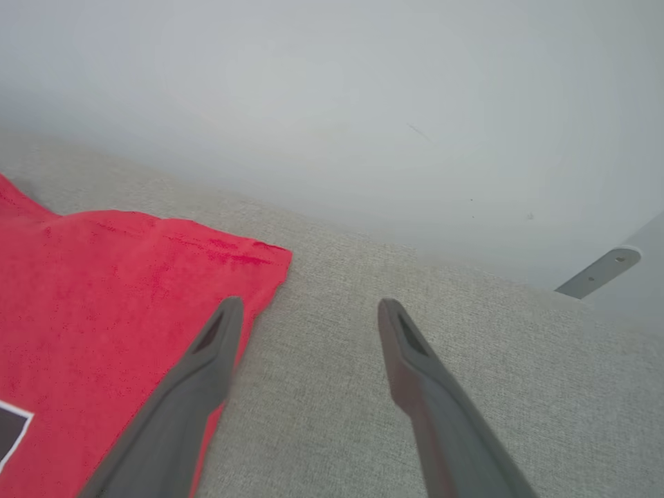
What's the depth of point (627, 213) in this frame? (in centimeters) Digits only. 36.2
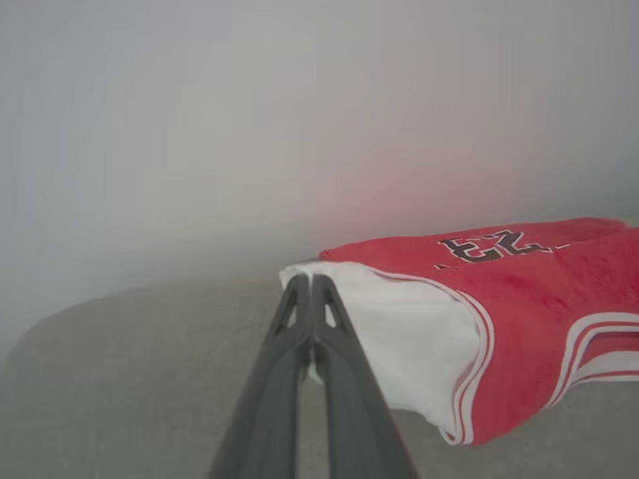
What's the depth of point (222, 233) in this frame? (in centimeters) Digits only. 38.9
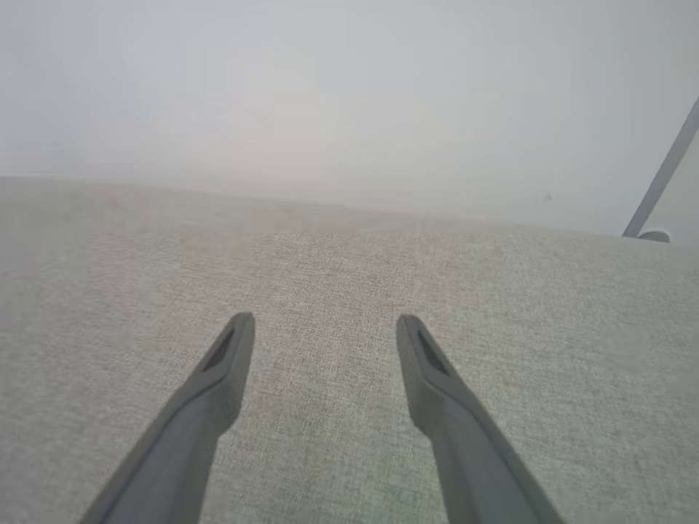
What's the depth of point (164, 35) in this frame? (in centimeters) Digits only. 38.8
